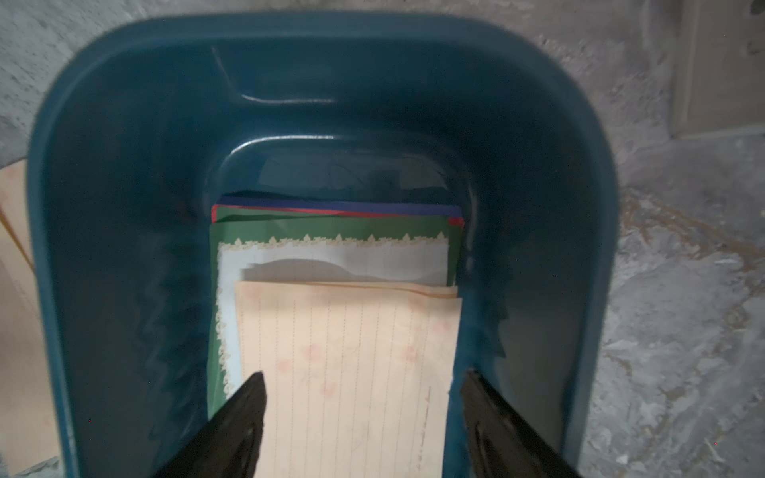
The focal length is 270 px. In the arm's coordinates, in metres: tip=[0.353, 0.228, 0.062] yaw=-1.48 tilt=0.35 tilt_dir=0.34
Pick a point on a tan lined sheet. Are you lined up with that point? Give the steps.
Tan lined sheet: at (352, 363)
Spot straight below the gripper: (374, 345)
Offset right in the image ≈ -0.010 m
Offset up in the image ≈ -0.009 m
Image right, in the arm's axes = (cos(yaw), sin(yaw)) = (cos(-1.48), sin(-1.48)) = (0.091, -0.996)
Image up, in the arm's axes = (-sin(yaw), cos(yaw)) = (0.996, 0.091)
Move = offset right × image right + offset up × image up = -0.010 × (0.091, -0.996) + (-0.009) × (0.996, 0.091) = (-0.010, 0.009) m
Goal = tip + move = (0.353, 0.228) + (-0.010, 0.009) = (0.343, 0.237) m
Distance to move = √((-0.010)² + 0.009²) = 0.013 m
Lined up (within 0.02 m)? 0.013 < 0.02, so yes
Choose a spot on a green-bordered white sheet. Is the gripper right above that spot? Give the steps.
Green-bordered white sheet: at (331, 254)
Spot straight below the gripper: (374, 345)
Offset right in the image ≈ -0.019 m
Offset up in the image ≈ 0.040 m
Image right, in the arm's axes = (cos(yaw), sin(yaw)) = (cos(-1.48), sin(-1.48)) = (0.091, -0.996)
Image up, in the arm's axes = (-sin(yaw), cos(yaw)) = (0.996, 0.091)
Move = offset right × image right + offset up × image up = -0.019 × (0.091, -0.996) + 0.040 × (0.996, 0.091) = (0.038, 0.023) m
Goal = tip + move = (0.353, 0.228) + (0.038, 0.023) = (0.391, 0.251) m
Distance to move = √(0.038² + 0.023²) = 0.044 m
Lined up (within 0.02 m)? 0.044 ≥ 0.02, so no
